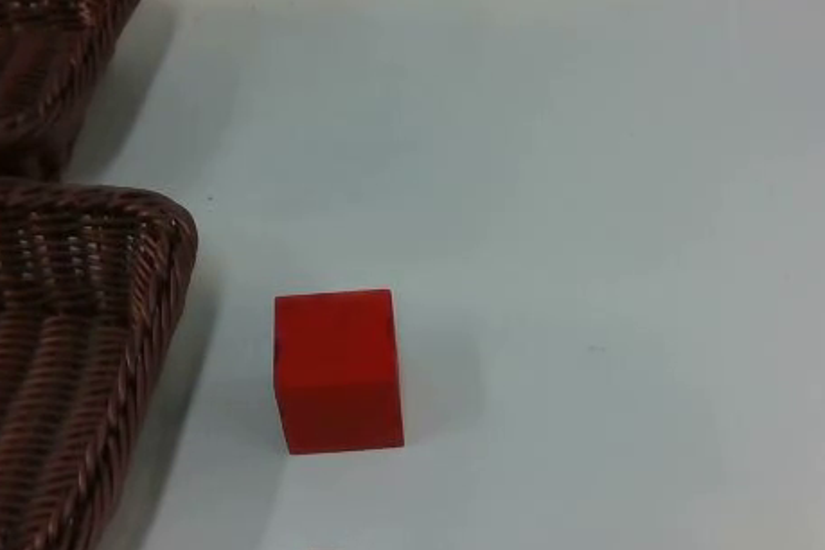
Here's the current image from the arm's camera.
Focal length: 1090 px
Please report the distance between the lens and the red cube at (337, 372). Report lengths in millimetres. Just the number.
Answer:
432
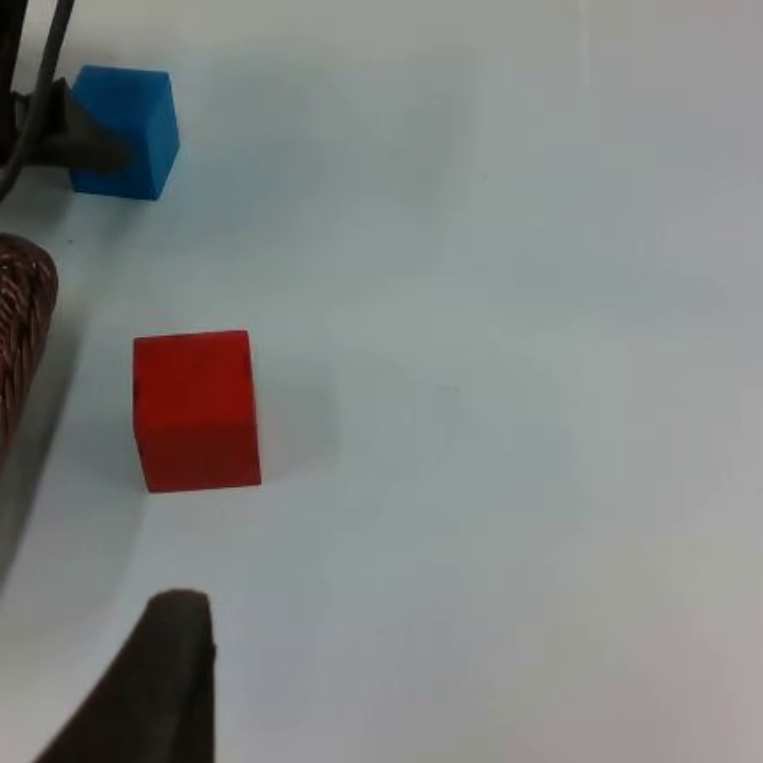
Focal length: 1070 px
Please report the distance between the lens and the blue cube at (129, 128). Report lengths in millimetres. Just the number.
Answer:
554
